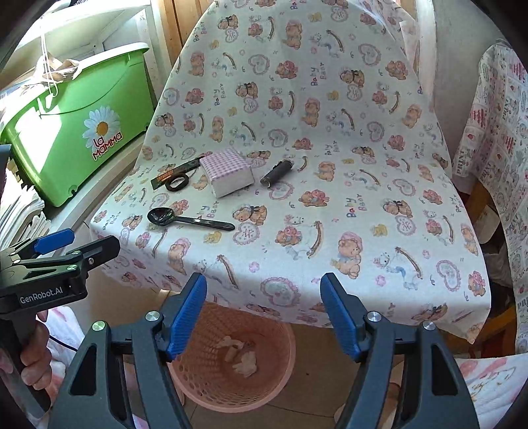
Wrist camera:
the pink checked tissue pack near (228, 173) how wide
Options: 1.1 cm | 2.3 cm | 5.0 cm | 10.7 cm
5.0 cm
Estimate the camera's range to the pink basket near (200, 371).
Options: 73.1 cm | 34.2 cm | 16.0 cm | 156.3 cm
34.2 cm
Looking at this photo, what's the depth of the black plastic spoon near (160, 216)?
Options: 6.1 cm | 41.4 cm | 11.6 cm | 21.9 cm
21.9 cm
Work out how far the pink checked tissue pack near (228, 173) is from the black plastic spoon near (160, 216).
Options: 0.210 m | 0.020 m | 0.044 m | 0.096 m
0.096 m
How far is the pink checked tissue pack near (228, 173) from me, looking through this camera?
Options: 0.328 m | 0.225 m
0.225 m
